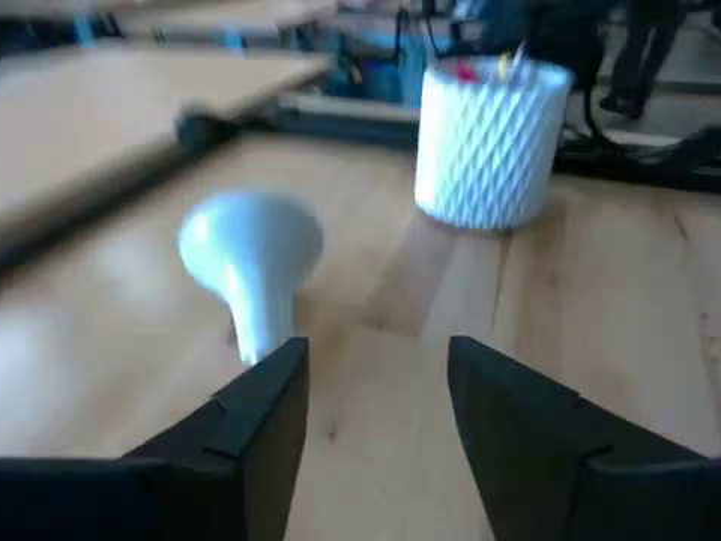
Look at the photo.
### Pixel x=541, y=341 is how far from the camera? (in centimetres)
around 32.2 centimetres

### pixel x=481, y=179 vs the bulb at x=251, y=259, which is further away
pixel x=481, y=179

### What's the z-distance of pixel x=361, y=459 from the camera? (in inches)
around 9.7 inches

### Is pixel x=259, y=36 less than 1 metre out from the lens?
no

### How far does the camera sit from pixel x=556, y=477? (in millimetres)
around 65 millimetres

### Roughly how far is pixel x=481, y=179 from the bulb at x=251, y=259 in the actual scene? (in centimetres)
around 23.0 centimetres

